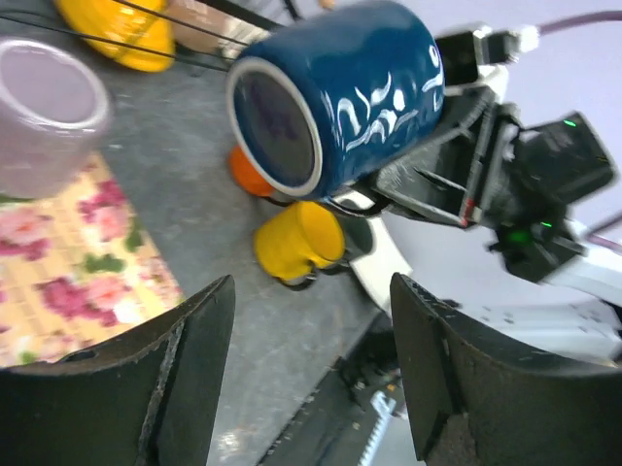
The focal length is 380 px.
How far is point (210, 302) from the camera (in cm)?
11.3
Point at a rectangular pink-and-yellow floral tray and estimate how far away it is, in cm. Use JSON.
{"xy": [85, 276], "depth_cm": 31.0}
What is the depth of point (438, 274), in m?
0.838
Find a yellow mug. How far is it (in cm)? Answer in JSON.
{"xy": [301, 240], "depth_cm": 44.6}
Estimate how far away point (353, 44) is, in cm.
16.8
